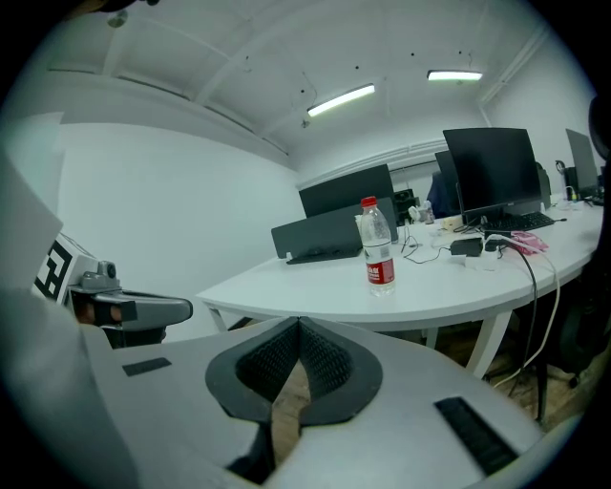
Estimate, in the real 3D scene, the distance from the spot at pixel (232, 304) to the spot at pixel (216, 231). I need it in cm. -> 129 centimeters
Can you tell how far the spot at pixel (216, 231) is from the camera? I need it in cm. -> 150 centimeters
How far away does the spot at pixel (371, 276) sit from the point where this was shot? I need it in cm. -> 31 centimeters
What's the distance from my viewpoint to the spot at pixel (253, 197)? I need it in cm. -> 210 centimeters
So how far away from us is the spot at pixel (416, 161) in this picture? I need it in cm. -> 239 centimeters
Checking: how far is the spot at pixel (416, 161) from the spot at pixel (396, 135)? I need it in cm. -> 72 centimeters
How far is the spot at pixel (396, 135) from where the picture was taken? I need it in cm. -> 233 centimeters
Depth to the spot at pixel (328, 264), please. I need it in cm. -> 70 centimeters
